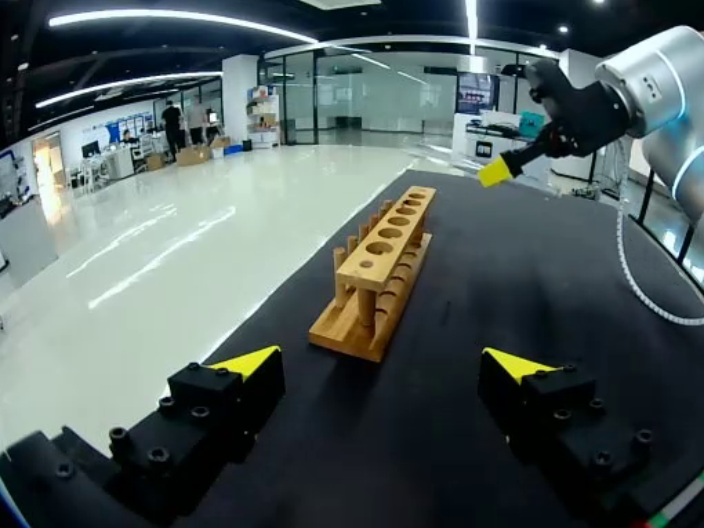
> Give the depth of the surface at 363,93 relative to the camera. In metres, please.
5.63
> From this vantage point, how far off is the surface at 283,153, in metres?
5.58
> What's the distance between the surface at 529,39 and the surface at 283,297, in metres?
6.02
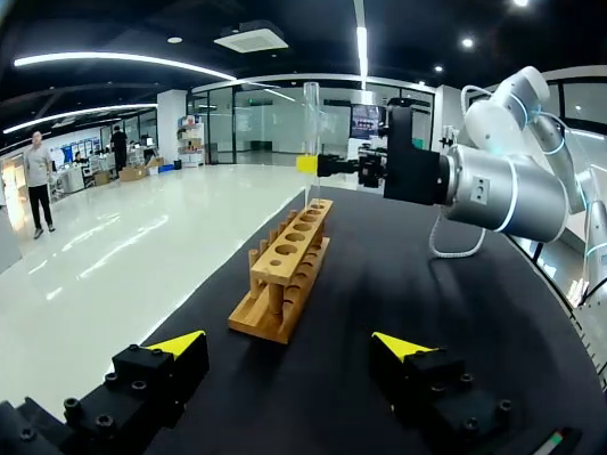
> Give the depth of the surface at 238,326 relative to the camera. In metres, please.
0.24
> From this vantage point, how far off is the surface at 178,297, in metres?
1.47
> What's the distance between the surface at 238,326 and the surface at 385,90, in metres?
6.23
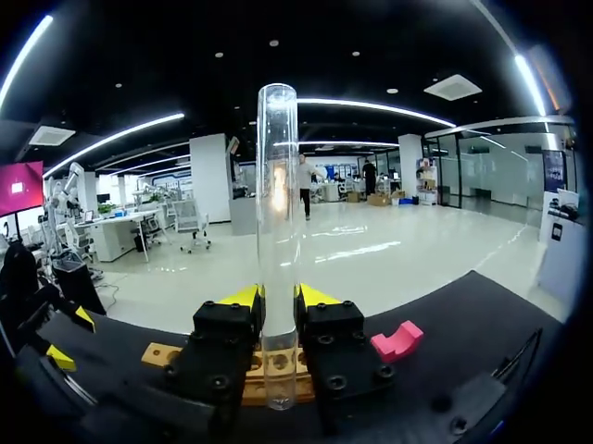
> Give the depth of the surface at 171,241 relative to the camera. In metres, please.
3.52
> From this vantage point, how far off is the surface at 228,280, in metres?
2.06
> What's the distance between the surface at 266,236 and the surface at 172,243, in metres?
4.05
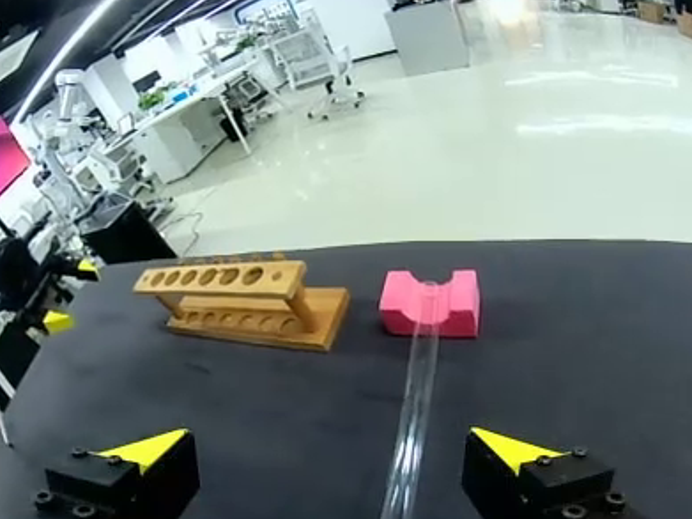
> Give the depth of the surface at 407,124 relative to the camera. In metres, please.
2.60
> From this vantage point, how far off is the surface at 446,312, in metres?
0.29
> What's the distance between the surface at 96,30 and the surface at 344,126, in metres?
4.30
